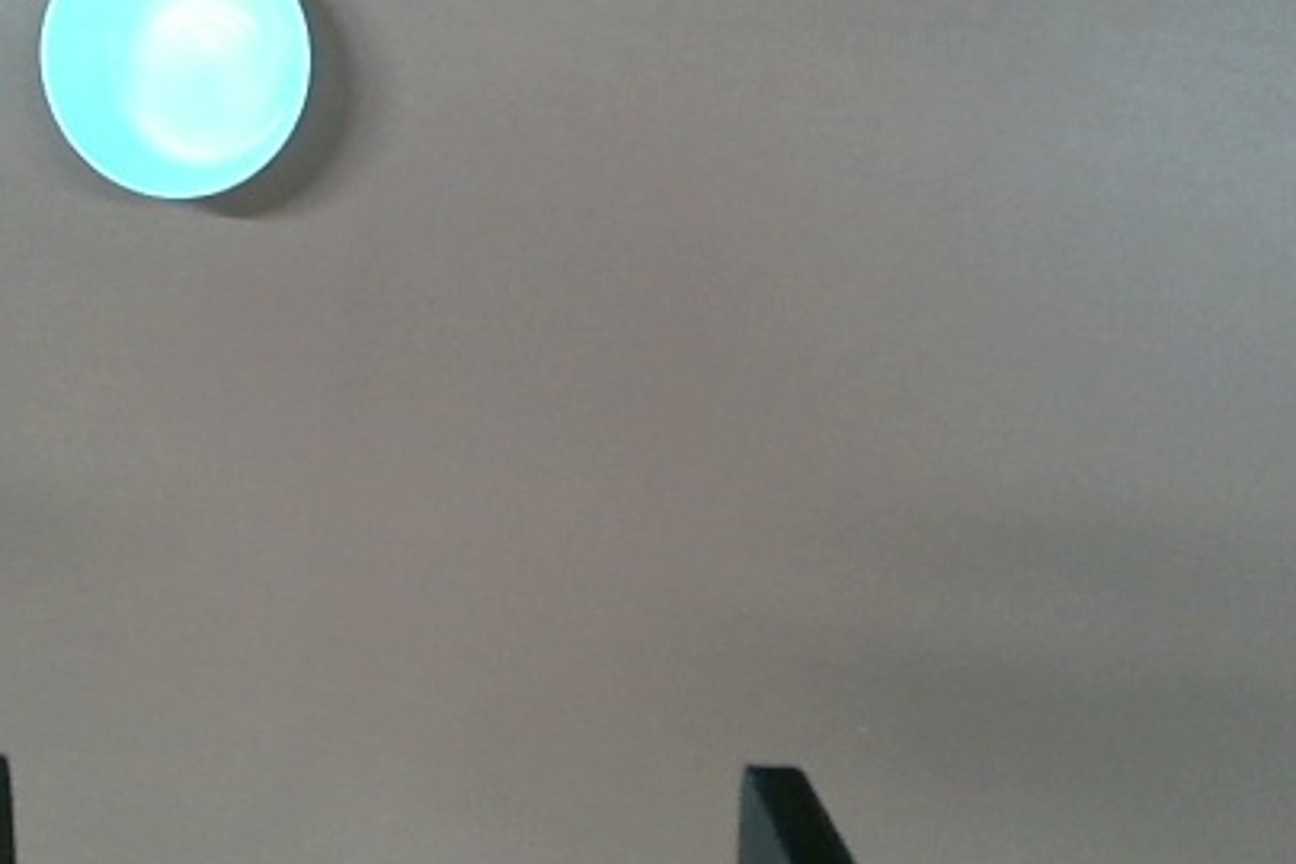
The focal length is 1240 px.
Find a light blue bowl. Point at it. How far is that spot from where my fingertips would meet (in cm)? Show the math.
Where the fingertips would meet: at (387, 791), depth ≈ 16.4 cm
Light blue bowl: at (174, 30), depth ≈ 57.0 cm
Forward = object depth - fingertip depth = 57.0 - 16.4 = 40.6 cm
Right of the fingertips ≈ -12.5 cm
Down from the fingertips ≈ -20.3 cm
Distance = sqrt(forward^2 + right^2 + down^2) = sqrt(40.6^2 + (-12.5)^2 + (-20.3)^2) = 47.1 cm
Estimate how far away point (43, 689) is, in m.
0.633
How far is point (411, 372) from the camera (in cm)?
58.8
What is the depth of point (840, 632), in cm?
58.6
